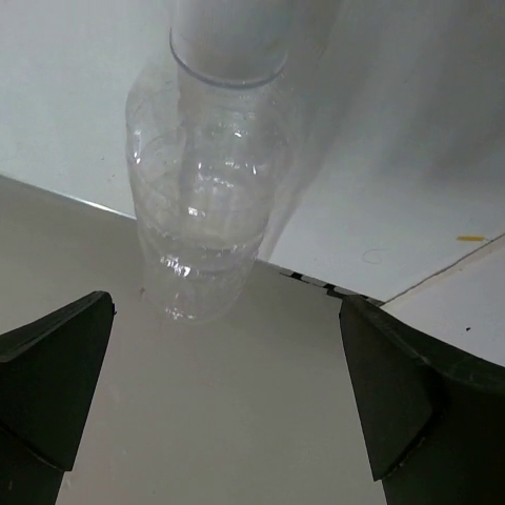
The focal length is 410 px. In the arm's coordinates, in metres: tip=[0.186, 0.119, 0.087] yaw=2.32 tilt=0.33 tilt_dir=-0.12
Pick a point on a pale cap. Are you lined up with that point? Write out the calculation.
Pale cap: at (230, 40)
Going straight down, the gripper lands at: (273, 140)
Offset right in the image ≈ -0.018 m
Offset up in the image ≈ 0.047 m
Image right, in the arm's axes = (cos(yaw), sin(yaw)) = (cos(2.32), sin(2.32)) = (-0.681, 0.732)
Image up, in the arm's axes = (-sin(yaw), cos(yaw)) = (-0.732, -0.681)
Move = offset right × image right + offset up × image up = -0.018 × (-0.681, 0.732) + 0.047 × (-0.732, -0.681) = (-0.022, -0.045) m
Target = tip + move = (0.186, 0.119) + (-0.022, -0.045) = (0.164, 0.074) m
Length of the move = √((-0.022)² + (-0.045)²) = 0.050 m
Lined up (within 0.02 m)? 0.050 ≥ 0.02, so no
